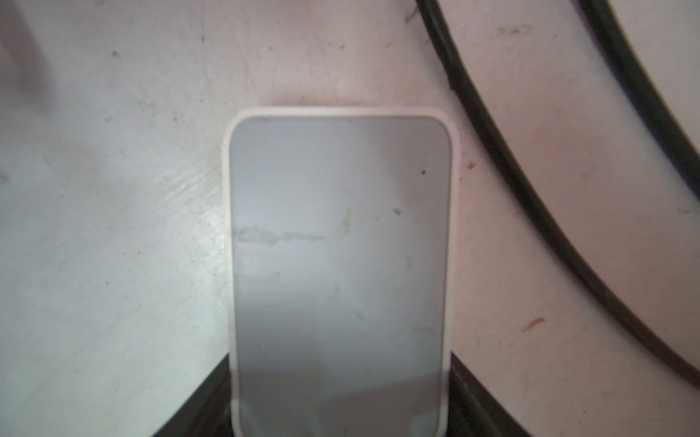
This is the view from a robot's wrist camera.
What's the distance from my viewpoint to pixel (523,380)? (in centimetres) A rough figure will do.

10cm or so.

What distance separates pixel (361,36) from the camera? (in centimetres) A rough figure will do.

Close to 9cm.

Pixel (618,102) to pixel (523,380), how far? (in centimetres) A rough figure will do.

Best guess: 11cm.

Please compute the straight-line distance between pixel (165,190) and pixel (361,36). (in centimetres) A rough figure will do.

Close to 9cm.

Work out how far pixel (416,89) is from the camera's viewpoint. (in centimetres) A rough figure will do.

Its depth is about 9cm.

